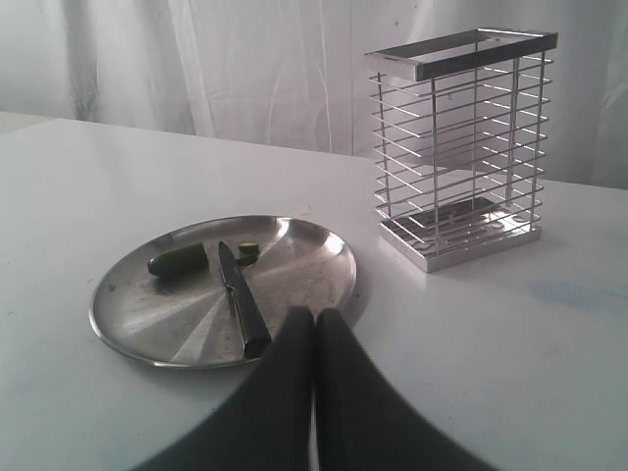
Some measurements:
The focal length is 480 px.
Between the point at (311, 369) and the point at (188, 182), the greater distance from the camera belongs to the point at (188, 182).
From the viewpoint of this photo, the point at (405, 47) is 49 centimetres away.
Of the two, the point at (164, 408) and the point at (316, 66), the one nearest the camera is the point at (164, 408).
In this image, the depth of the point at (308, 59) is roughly 86 centimetres.
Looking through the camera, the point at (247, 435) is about 7 centimetres away.
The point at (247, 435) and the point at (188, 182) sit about 71 centimetres from each other.
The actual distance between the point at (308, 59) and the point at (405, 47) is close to 40 centimetres.
